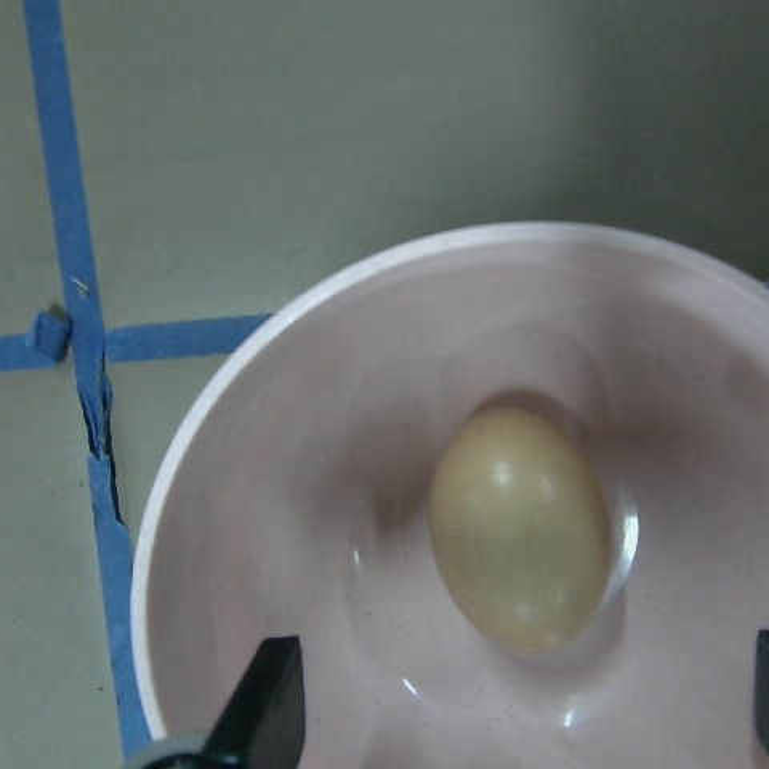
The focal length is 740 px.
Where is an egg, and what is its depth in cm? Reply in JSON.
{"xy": [519, 524], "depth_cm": 16.8}
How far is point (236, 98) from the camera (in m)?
0.195
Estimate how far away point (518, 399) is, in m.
0.193
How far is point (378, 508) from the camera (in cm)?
19.6
